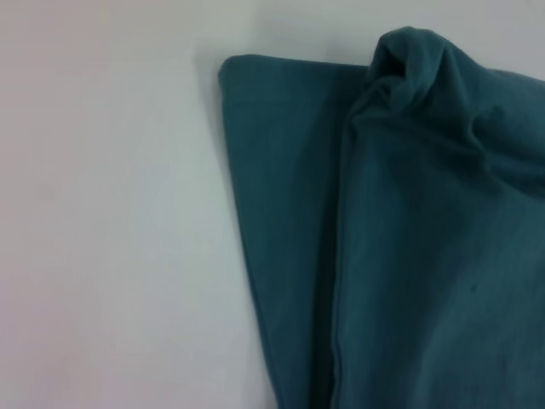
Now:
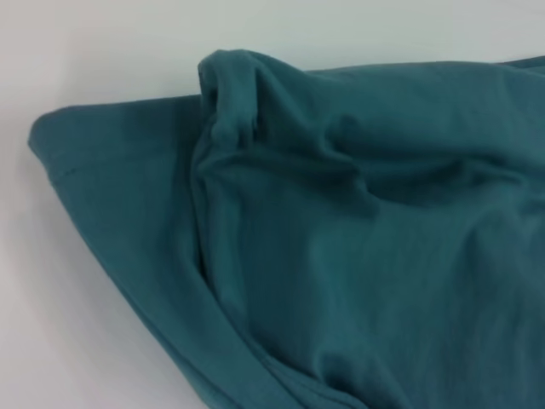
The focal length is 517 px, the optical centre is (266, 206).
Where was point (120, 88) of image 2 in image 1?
[294, 45]
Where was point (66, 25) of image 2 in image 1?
out of view
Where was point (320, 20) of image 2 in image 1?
[458, 25]
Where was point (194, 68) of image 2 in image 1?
[352, 42]
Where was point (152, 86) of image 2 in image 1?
[319, 49]
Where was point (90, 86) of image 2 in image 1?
[272, 38]
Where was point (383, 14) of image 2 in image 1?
[510, 33]
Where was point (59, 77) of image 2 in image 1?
[250, 25]
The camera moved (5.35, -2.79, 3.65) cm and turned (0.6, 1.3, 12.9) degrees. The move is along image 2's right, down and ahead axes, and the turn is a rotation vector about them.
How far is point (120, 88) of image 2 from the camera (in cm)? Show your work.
In image 1: (294, 45)
Lens distortion: small
Corrected for the turn = (294, 45) rotated by (-0.6, -1.3, -12.9) degrees = (246, 50)
Disparity in x = 246 - 120 = 126 px
Pixels from centre = 246 - 266 = -20 px
Depth = (focal length · move right - pixels from centre · move ahead) / disparity = (517 · 5.35 - (-20) · 3.65) / 126 = (2765.95 - (-73)) / 126 = 2838.95 / 126 = 22.5 cm
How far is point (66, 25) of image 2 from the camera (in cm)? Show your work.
In image 1: out of view, so can't triangulate
Depth by eye ≈ 23.2 cm
